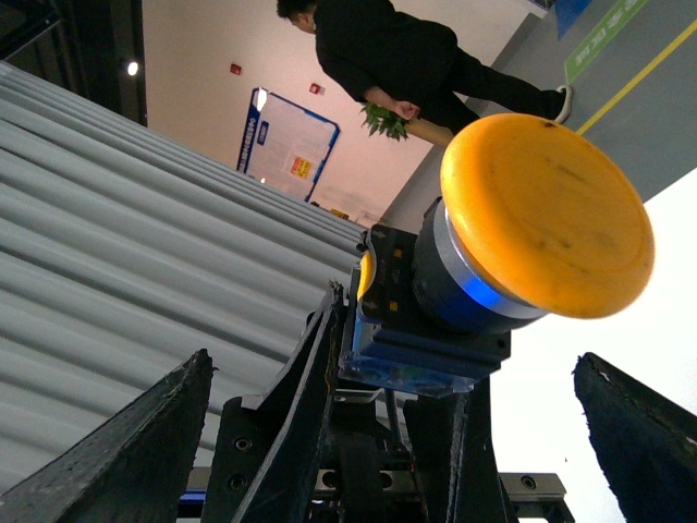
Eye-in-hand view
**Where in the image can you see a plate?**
Plate not visible

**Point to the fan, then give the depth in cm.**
Can't see any fan

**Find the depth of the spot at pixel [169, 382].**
8.4 cm

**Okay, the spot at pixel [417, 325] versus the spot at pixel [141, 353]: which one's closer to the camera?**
The spot at pixel [417, 325]

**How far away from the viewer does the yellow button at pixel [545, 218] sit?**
6.2 cm

